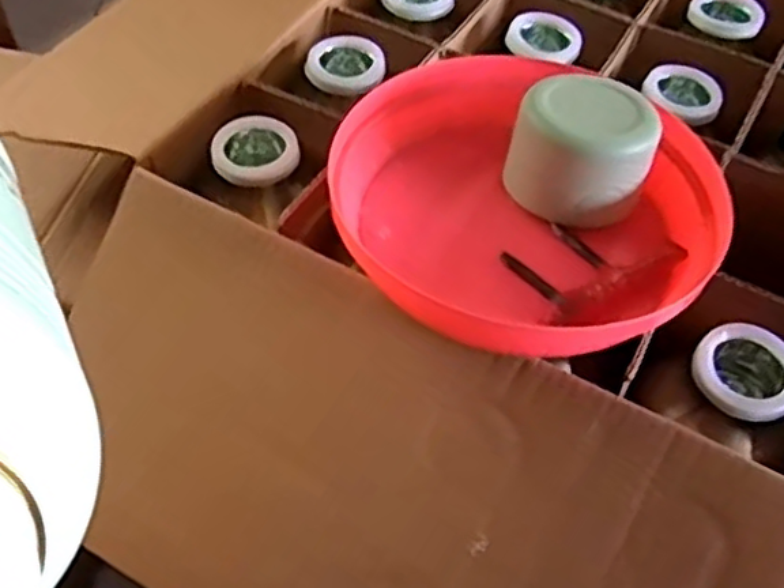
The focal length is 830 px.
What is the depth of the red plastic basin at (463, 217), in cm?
51.5
